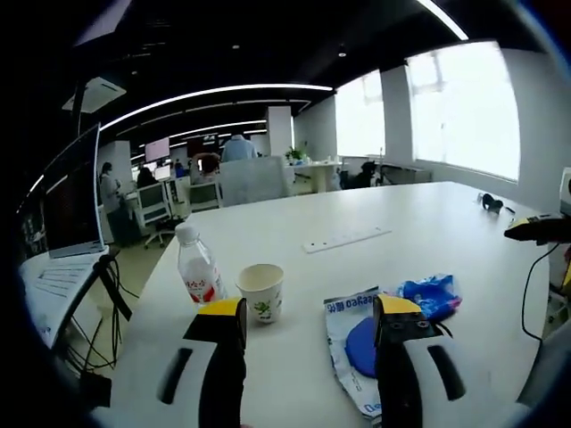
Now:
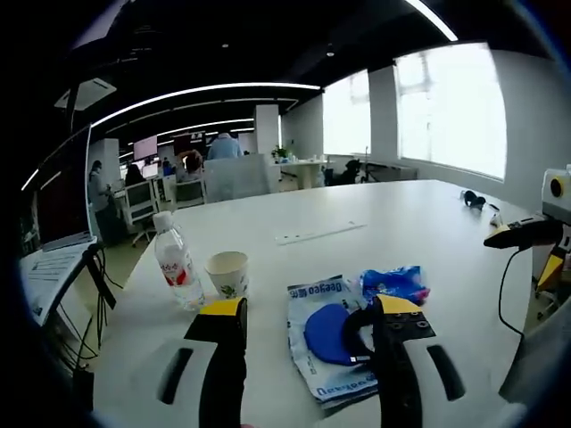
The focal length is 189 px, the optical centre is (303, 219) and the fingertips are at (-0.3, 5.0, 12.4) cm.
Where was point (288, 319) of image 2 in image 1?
[328, 335]
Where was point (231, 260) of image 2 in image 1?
[265, 275]
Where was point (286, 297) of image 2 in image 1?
[323, 311]
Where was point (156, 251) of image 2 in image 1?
[180, 266]
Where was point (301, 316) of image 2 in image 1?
[340, 331]
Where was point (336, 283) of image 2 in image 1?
[373, 296]
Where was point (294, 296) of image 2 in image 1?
[332, 310]
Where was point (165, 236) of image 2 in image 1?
[190, 250]
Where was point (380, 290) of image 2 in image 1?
[416, 300]
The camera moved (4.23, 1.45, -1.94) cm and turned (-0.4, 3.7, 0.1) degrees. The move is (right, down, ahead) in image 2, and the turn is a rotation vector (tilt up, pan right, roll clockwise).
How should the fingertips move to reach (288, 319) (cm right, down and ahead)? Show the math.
In image 1: (328, 335)
Lens distortion: too large to triangulate
Depth ≈ 25.6 cm
Right of the camera ≈ -2.2 cm
Down from the camera ≈ 15.0 cm
From the fingertips = (right, down, depth) - fingertips = (-2.2, 15.0, 25.6) - (-0.3, 5.0, 12.4) = (-1.9, 10.0, 13.2) cm
Between the fingers? no
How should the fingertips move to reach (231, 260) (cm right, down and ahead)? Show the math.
In image 1: (265, 275)
Lens distortion: too large to triangulate
Depth ≈ 30.6 cm
Right of the camera ≈ -12.5 cm
Down from the camera ≈ 7.1 cm
From the fingertips = (right, down, depth) - fingertips = (-12.5, 7.1, 30.6) - (-0.3, 5.0, 12.4) = (-12.2, 2.1, 18.2) cm
Between the fingers? no
